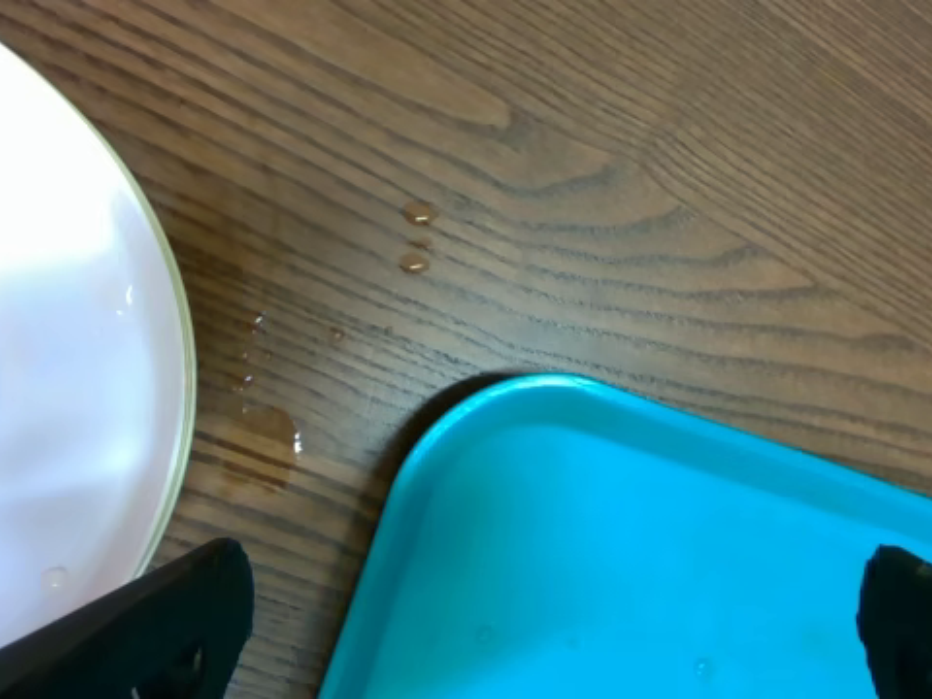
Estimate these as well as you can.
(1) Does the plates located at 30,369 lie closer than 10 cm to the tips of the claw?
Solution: no
